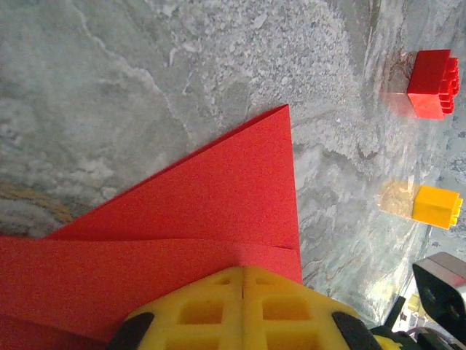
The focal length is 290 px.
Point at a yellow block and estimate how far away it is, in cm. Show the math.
Location: (437, 205)
Edge pixels: (431, 225), (442, 189)
Size in pixels = √((442 - 431)² + (225 - 189)²) = 38 px
Actual size ≈ 4.4 cm
Depth = focal length × actual size / size in pixels = 290 × 4.4 / 38 = 33.6 cm
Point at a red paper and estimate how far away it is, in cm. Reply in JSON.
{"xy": [230, 192], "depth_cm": 8.0}
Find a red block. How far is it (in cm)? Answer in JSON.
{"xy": [434, 83], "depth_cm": 19.4}
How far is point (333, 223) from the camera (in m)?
0.154
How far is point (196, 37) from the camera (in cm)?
6.4
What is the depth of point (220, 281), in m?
0.080
